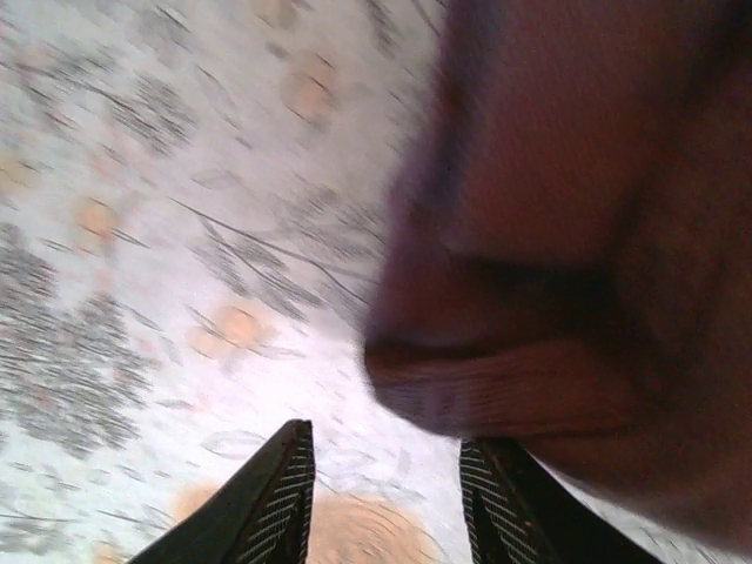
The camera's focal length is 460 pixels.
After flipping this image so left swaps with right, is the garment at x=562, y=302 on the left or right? left
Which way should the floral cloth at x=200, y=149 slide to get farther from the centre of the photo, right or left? left
